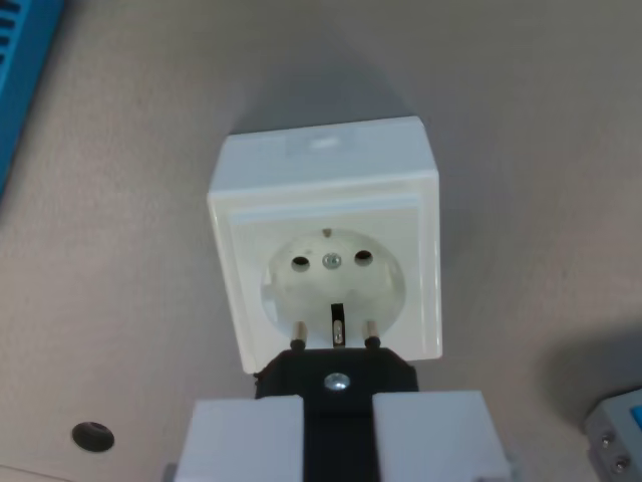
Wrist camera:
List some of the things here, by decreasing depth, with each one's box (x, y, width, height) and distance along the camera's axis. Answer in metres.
blue plastic crate: [0, 0, 63, 194], 0.158 m
white power socket: [209, 116, 233, 257], 0.156 m

